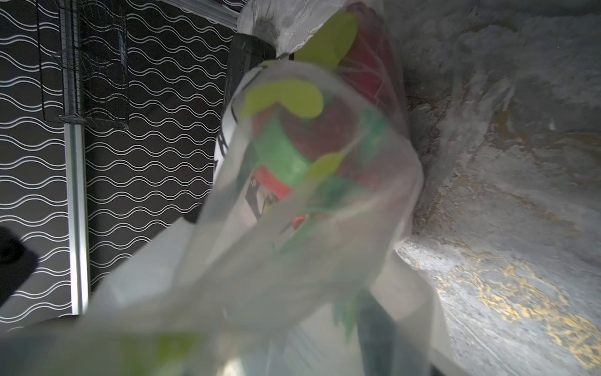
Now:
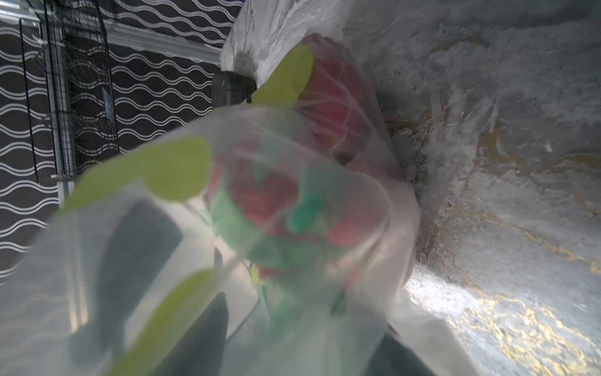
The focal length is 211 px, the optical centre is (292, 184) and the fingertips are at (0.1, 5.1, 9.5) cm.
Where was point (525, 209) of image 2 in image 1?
[522, 180]
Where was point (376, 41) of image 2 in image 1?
[408, 18]
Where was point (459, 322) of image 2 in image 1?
[447, 277]
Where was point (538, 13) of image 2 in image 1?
[564, 5]
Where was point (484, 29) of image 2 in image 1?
[514, 15]
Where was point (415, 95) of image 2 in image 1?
[439, 73]
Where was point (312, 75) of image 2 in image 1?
[354, 43]
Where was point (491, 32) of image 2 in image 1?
[520, 18]
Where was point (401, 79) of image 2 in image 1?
[428, 57]
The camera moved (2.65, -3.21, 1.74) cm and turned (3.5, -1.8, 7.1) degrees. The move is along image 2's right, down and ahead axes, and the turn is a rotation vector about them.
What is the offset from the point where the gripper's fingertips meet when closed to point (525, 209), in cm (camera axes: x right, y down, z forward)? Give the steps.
Match in image 1: (522, 180)
Lens distortion: small
With the camera's turn undone = (522, 180) rotated by (-3.5, 1.8, -7.1) degrees = (535, 163)
Parallax in y = 163 - 209 = -46 px
Pixels from centre = 163 - 184 = -21 px
Depth = (focal length * move down - pixels from centre * move ahead) / parallax = (211 * (-3.21) - (-21) * 1.74) / (-46) = (-677.31 - (-36.54)) / (-46) = -640.77 / (-46) = 13.9 cm
Right of the camera ≈ 15.4 cm
Down from the camera ≈ 1.5 cm
From the fingertips = (right, down, depth) - fingertips = (15.4, 1.5, 13.9) - (0.1, 5.1, 9.5) = (15.3, -3.6, 4.4) cm
Would closing now pinch that exact spot? no
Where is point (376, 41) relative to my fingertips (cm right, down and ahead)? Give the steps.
Match in image 1: (408, 18)
Lens distortion: small
With the camera's turn undone = (408, 18) rotated by (-3.5, 1.8, -7.1) degrees = (391, 23)
Parallax in y = 23 - 41 = -18 px
Pixels from centre = 23 - 184 = -161 px
Depth = (focal length * move down - pixels from centre * move ahead) / parallax = (211 * (-3.21) - (-161) * 1.74) / (-18) = (-677.31 - (-280.14)) / (-18) = -397.17 / (-18) = 22.1 cm
Right of the camera ≈ 8.8 cm
Down from the camera ≈ -14.0 cm
From the fingertips = (right, down, depth) - fingertips = (8.8, -14.0, 22.1) - (0.1, 5.1, 9.5) = (8.7, -19.1, 12.6) cm
Would closing now pinch that exact spot? no
